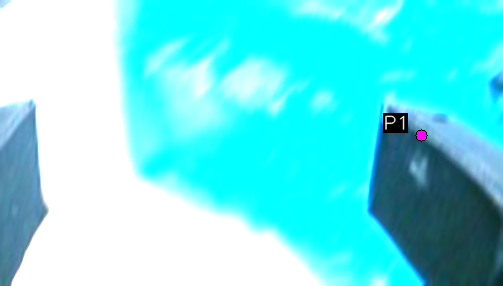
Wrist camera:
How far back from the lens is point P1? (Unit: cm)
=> 9 cm.
